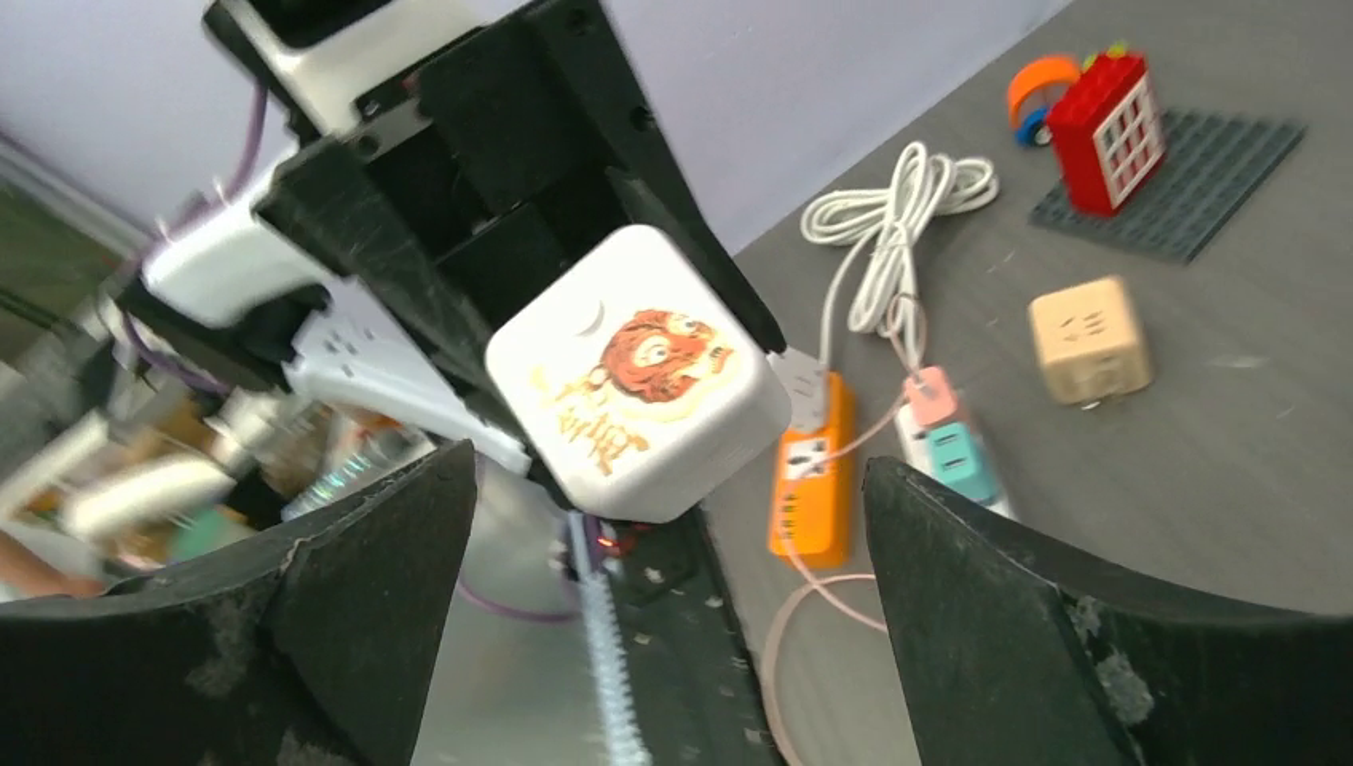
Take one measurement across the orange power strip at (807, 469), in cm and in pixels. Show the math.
True span ≈ 5.8 cm
Edges: (777, 467), (851, 472)
Apparent span = √((851 - 777)² + (472 - 467)²) = 74 px
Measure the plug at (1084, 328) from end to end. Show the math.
True span ≈ 7.7 cm
Edges: (1073, 286), (1104, 398)
Apparent span = √((1104 - 1073)² + (398 - 286)²) = 116 px
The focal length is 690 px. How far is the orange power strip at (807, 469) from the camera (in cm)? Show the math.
Depth = focal length × true span / apparent span = 690 × 5.8 / 74 = 54.1 cm
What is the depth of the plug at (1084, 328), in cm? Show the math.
Depth = focal length × true span / apparent span = 690 × 7.7 / 116 = 45.8 cm
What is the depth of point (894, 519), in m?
0.126
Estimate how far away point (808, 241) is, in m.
0.734
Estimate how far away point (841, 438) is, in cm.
54.3
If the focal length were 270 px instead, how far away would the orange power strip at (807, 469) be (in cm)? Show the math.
Depth = focal length × true span / apparent span = 270 × 5.8 / 74 = 21.2 cm
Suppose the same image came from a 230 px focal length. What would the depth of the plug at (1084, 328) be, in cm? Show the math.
Depth = focal length × true span / apparent span = 230 × 7.7 / 116 = 15.3 cm
